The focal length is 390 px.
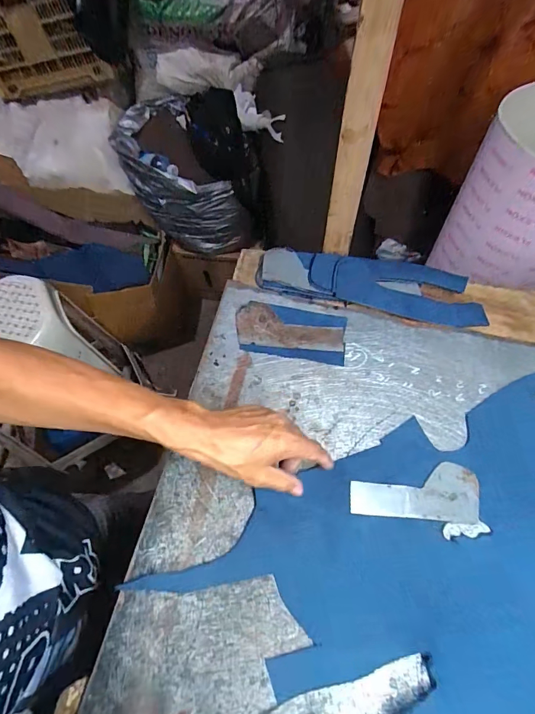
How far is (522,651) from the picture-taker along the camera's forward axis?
1.158 ft

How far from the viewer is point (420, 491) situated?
42.1 centimetres

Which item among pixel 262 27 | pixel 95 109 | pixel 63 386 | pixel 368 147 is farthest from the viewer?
pixel 95 109

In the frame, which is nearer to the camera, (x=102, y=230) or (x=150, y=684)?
(x=150, y=684)

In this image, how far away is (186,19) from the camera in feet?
3.703

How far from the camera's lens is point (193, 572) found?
38.7 cm

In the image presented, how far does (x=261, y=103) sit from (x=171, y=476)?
3.943 feet

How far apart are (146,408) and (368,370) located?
0.928 feet

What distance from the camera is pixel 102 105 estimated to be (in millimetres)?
1413

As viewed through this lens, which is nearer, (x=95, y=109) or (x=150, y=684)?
(x=150, y=684)

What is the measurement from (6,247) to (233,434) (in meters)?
1.485

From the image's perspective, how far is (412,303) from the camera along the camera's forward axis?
53.4 centimetres

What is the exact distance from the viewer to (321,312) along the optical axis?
530mm

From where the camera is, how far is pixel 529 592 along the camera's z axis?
0.379 metres

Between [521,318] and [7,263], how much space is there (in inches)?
62.40

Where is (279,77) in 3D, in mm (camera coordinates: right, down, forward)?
(37, -856, 1180)

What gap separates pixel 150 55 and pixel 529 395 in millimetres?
1443

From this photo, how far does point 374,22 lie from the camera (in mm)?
344

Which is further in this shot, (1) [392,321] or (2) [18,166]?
(2) [18,166]

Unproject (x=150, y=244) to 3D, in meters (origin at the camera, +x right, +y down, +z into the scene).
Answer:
(-0.459, -0.438, 1.507)

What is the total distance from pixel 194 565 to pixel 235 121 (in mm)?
1188

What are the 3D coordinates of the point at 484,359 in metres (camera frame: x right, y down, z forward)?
(0.279, 0.003, 0.497)

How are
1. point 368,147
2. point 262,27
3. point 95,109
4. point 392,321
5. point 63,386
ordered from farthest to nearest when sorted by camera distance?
point 95,109
point 262,27
point 392,321
point 368,147
point 63,386
